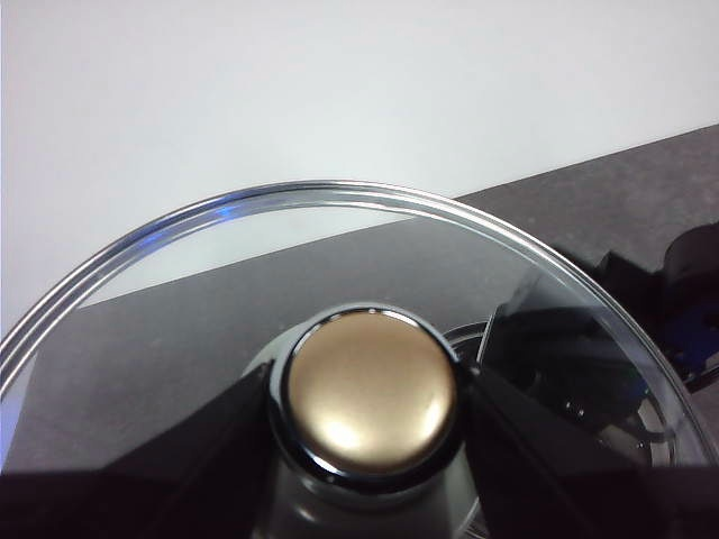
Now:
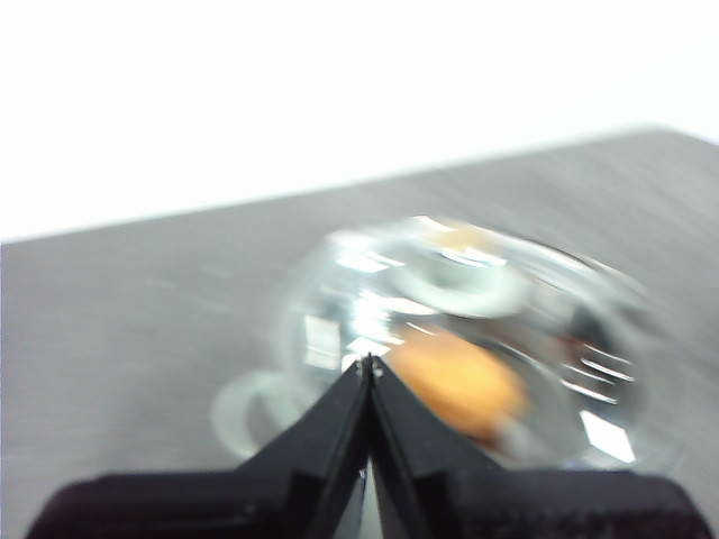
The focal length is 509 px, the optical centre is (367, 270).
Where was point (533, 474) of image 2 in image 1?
on the gripper
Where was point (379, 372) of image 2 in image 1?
on the gripper
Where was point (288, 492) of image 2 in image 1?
on the gripper
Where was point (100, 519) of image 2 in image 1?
on the gripper
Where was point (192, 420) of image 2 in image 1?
hidden
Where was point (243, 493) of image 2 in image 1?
on the gripper
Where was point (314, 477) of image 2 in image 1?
on the gripper
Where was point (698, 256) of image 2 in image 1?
out of view
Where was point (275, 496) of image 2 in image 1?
on the gripper
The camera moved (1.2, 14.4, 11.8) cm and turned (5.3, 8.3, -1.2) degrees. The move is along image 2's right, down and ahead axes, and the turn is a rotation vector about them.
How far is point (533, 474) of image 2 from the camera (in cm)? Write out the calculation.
In image 1: it moves with the camera, so can't triangulate
Estimated depth ≈ 5.7 cm
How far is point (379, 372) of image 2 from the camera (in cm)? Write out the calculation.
In image 1: it moves with the camera, so can't triangulate
Estimated depth ≈ 11.8 cm
